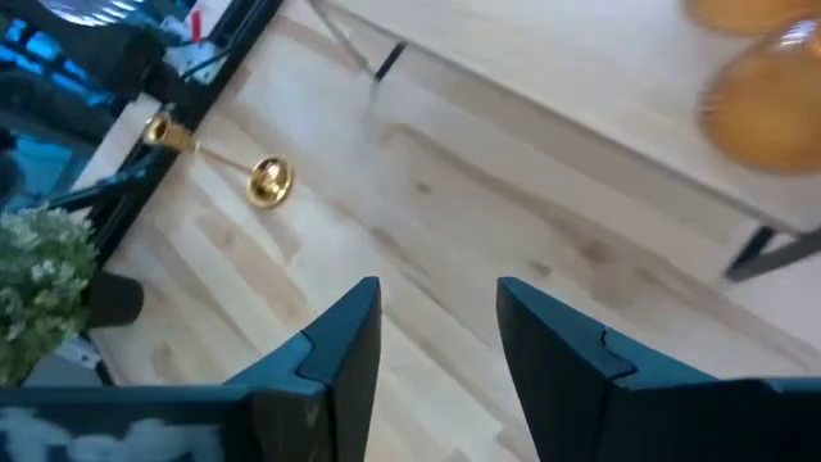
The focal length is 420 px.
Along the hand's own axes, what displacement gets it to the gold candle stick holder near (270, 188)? 0.183 m to the left / 0.079 m down / 0.403 m forward
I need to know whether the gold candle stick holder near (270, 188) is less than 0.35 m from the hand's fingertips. No
